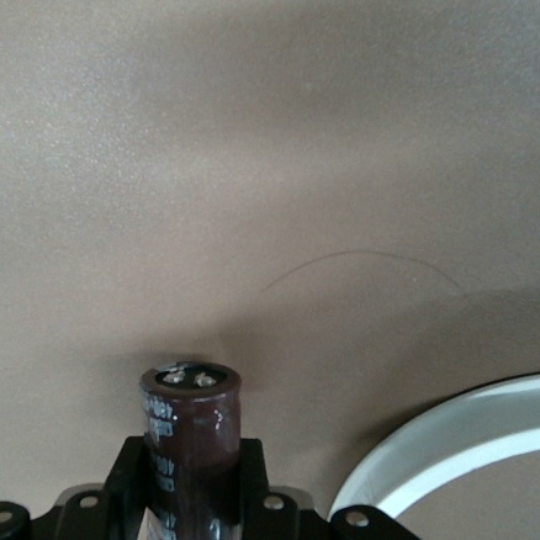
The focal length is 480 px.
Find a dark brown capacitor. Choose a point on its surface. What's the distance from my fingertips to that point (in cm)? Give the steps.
Where the fingertips would meet: pixel (192, 481), depth ≈ 16.4 cm
Dark brown capacitor: pixel (189, 464), depth ≈ 13.1 cm
Forward = object depth - fingertip depth = 13.1 - 16.4 = -3.3 cm
Right of the fingertips ≈ 0.1 cm
Down from the fingertips ≈ -1.8 cm
Straight-line distance = sqrt(forward^2 + right^2 + down^2) = sqrt((-3.3)^2 + 0.1^2 + (-1.8)^2) = 3.8 cm
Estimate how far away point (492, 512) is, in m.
0.177
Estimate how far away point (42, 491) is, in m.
0.194
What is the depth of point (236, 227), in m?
0.145
